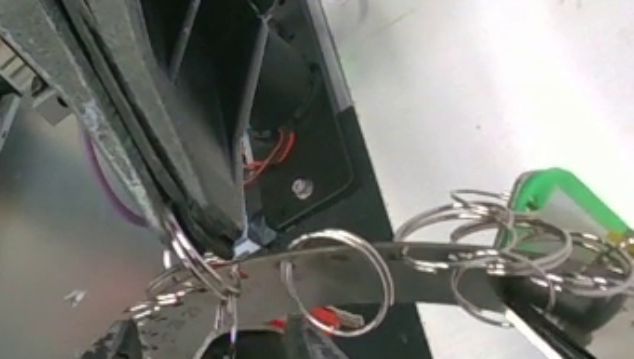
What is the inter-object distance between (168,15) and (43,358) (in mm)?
497

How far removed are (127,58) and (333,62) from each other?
1.350ft

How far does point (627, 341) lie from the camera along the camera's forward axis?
169 millimetres

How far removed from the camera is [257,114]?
0.557 metres

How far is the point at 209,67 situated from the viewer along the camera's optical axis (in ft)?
0.672

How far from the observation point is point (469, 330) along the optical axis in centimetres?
42.3

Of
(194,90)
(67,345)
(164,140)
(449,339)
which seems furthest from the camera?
(67,345)

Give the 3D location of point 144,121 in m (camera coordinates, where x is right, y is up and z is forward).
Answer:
(-0.036, 0.012, 0.163)

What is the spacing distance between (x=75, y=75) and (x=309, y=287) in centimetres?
6.4

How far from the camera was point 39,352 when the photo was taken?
24.72 inches

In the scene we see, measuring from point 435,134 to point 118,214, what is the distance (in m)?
0.282

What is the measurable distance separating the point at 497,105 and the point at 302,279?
0.347m

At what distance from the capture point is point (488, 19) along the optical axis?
0.508 m

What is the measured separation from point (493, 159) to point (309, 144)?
13.1cm

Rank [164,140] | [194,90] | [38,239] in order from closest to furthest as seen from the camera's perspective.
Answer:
[164,140] < [194,90] < [38,239]

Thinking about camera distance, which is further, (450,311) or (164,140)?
(450,311)

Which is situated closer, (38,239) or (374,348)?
(374,348)

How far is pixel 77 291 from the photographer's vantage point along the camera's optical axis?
63.2 centimetres

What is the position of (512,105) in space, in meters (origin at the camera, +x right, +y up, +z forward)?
(0.108, 0.041, 0.471)

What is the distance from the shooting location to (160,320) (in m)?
0.146

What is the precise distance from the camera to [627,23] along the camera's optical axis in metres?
0.453

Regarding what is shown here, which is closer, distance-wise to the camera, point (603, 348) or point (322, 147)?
point (603, 348)

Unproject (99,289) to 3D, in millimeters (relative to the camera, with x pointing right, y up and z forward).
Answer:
(-173, -87, 617)
